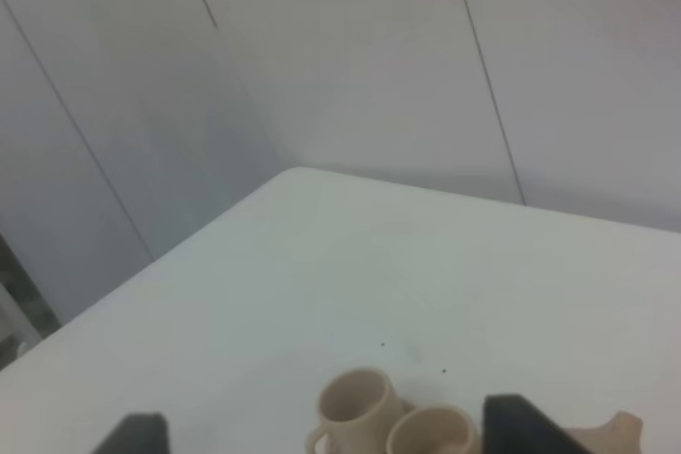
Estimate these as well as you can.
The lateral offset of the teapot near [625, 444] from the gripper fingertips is 8 inches right.
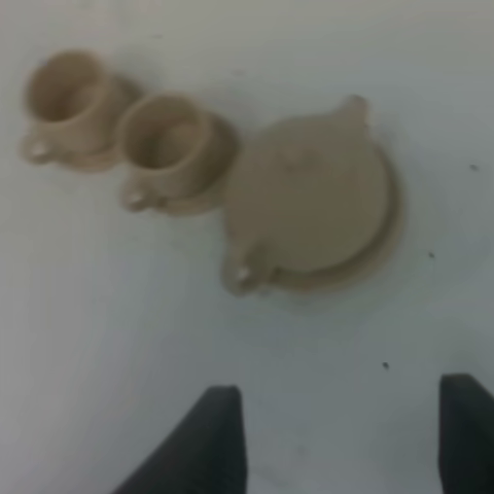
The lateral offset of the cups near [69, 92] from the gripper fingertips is 6 inches left.
